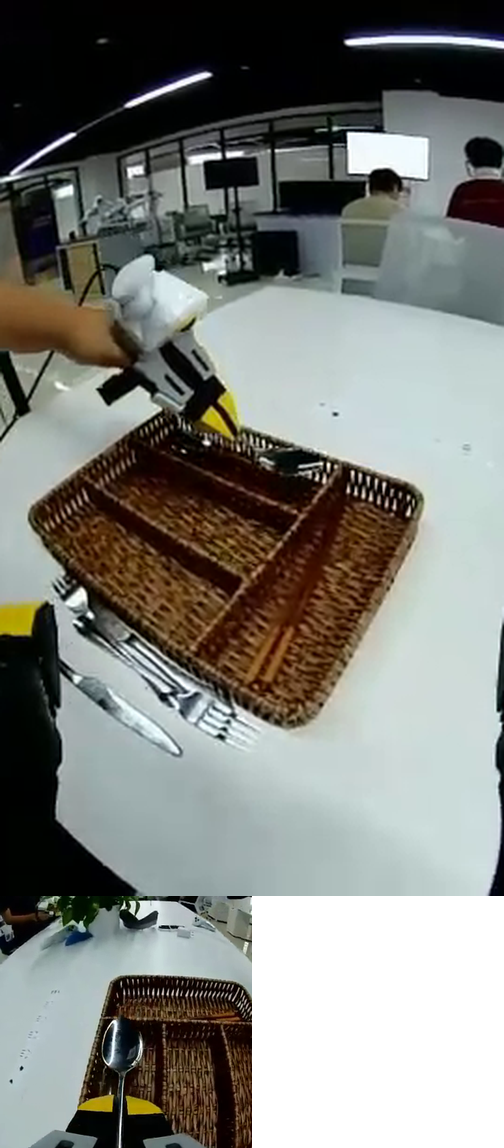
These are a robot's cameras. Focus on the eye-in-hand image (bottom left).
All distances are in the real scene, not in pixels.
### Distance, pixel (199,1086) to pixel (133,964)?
Roughly 13 in.

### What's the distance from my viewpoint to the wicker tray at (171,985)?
Depth: 10 in.

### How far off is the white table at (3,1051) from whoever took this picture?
Around 10 in.

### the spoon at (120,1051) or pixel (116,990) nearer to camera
The spoon at (120,1051) is closer to the camera.

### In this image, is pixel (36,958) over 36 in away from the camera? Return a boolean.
False

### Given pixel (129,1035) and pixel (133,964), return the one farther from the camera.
That would be pixel (133,964).

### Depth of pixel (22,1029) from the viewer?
The camera is 11 in from pixel (22,1029).

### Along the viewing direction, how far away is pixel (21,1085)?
Around 8 in.

